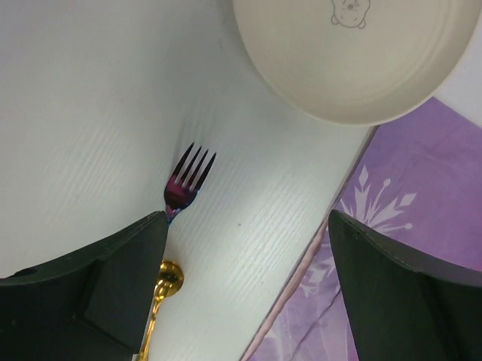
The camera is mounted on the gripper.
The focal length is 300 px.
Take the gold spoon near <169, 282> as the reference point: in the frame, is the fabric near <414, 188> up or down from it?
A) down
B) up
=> B
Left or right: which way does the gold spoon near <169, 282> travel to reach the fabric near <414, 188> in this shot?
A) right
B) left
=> A
